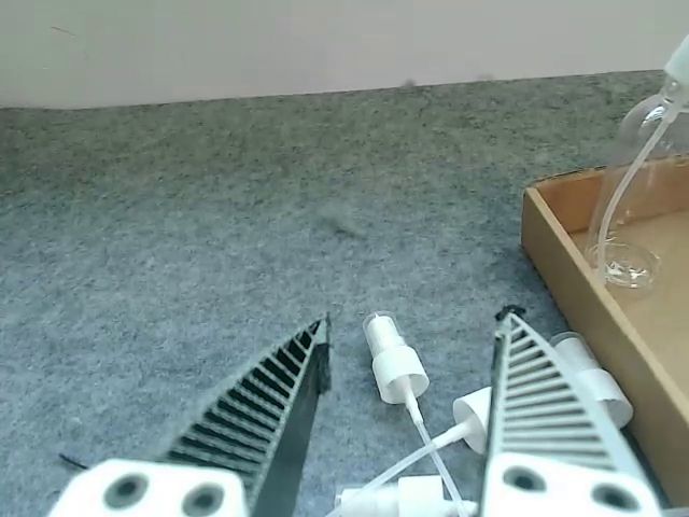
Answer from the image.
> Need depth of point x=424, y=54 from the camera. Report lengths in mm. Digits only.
416
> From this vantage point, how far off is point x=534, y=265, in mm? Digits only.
270
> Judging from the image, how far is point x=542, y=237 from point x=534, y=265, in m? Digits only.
0.027
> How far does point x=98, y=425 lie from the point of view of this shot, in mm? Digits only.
238
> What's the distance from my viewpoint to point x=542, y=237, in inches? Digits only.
9.8
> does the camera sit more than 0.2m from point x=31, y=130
Yep.
